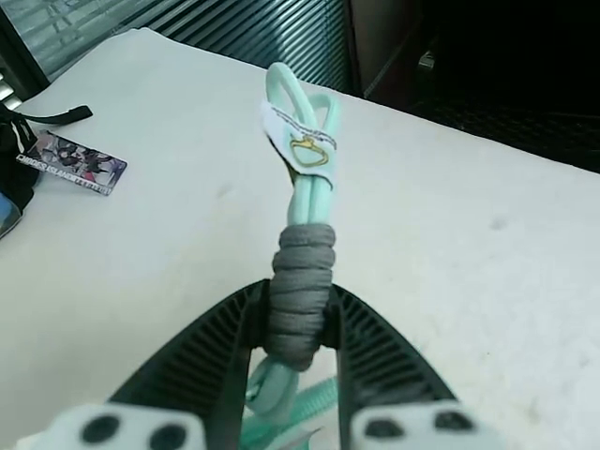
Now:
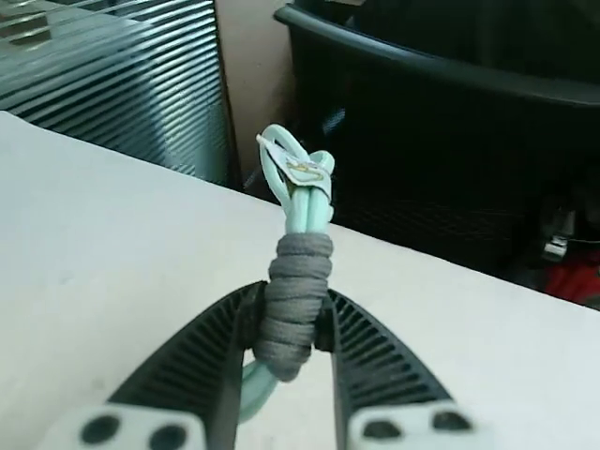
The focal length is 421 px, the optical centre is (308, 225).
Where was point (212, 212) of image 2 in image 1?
[376, 117]
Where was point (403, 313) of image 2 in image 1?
[584, 243]
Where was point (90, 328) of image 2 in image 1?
[269, 221]
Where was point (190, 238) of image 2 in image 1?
[355, 144]
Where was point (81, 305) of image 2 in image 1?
[260, 199]
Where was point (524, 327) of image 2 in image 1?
out of view
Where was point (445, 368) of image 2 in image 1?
out of view
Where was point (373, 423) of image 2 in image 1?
on the gripper
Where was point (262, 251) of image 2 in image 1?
[428, 162]
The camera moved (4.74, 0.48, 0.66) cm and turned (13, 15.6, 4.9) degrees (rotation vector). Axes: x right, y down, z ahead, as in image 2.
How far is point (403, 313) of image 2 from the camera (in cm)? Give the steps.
Match in image 1: (584, 243)
Lens distortion: small
Without the rotation = (584, 243) rotated by (-13, -15.6, -4.9) degrees = (451, 316)
Shift in x = 451 - 403 = 48 px
Pixels from centre = 451 - 308 = 143 px
Depth = (focal length × move right - pixels from centre × move ahead) / shift = (421 × 4.74 - 143 × 0.66) / 48 = (1995.54 - 94.38) / 48 = 1901.16 / 48 = 39.6 cm
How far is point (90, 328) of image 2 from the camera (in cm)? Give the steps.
Match in image 1: (269, 221)
Lens distortion: small
Without the rotation = (269, 221) rotated by (-13, -15.6, -4.9) degrees = (148, 330)
Shift in x = 148 - 90 = 58 px
Pixels from centre = 148 - 308 = -160 px
Depth = (focal length × move right - pixels from centre × move ahead) / shift = (421 × 4.74 - (-160) × 0.66) / 58 = (1995.54 - (-105.6)) / 58 = 2101.14 / 58 = 36.2 cm
